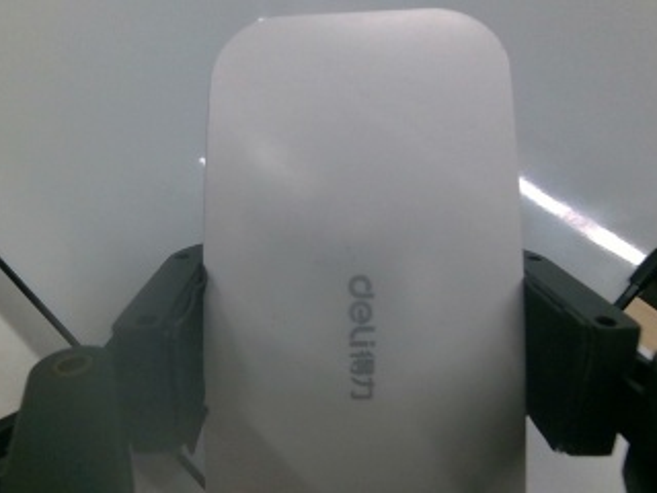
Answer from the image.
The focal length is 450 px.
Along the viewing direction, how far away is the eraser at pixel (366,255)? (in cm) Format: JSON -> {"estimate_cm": 8.2}
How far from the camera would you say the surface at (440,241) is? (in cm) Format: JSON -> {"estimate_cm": 8.3}
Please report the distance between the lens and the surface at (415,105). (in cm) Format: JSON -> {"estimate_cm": 8.5}
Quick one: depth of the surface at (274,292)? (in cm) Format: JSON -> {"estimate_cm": 8.2}
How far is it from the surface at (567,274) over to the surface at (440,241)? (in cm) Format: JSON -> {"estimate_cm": 2.6}
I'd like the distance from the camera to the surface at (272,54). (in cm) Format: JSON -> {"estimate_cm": 8.7}
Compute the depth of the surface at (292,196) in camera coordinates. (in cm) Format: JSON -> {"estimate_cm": 8.3}
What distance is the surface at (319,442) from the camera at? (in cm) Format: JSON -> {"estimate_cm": 8.1}
